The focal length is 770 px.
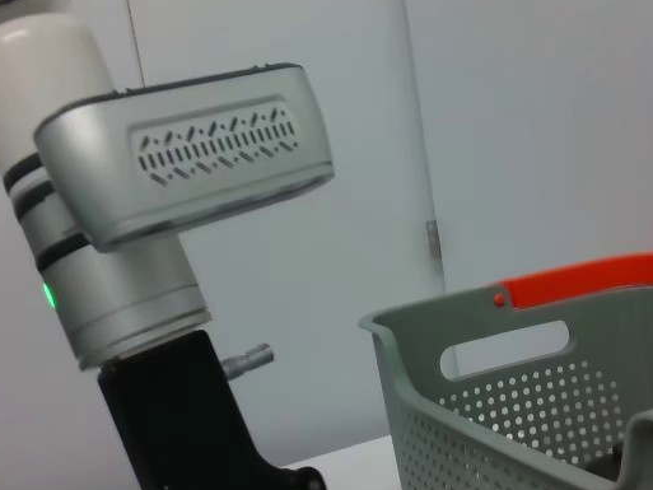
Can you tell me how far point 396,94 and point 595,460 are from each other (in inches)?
18.22

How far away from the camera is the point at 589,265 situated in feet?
1.962

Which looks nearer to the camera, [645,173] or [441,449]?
[441,449]

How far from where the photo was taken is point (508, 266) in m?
0.792

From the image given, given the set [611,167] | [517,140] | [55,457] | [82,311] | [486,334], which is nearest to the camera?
[82,311]

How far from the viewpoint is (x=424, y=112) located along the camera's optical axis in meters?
0.873

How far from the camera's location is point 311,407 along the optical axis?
894 millimetres

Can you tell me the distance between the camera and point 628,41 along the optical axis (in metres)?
0.611

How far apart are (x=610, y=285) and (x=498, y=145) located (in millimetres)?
222

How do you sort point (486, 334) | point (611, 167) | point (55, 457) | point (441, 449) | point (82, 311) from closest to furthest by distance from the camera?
point (82, 311) → point (441, 449) → point (486, 334) → point (611, 167) → point (55, 457)

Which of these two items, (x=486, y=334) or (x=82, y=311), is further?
(x=486, y=334)

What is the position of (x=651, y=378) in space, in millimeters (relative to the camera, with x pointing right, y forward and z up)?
(247, 594, -102)

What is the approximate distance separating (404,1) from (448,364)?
42.2 cm

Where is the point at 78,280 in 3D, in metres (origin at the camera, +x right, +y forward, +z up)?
(-0.100, 0.311, -0.014)

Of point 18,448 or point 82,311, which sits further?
point 18,448

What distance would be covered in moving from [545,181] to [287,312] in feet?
1.062

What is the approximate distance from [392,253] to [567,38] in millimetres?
322

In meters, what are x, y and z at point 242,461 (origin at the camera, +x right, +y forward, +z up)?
(-0.036, 0.325, -0.092)

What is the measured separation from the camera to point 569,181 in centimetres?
69.2

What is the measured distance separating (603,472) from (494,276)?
0.937 ft

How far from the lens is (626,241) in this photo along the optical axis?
641 millimetres

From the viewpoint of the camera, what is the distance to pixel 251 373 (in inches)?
34.47

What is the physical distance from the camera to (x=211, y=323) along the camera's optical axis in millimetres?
863
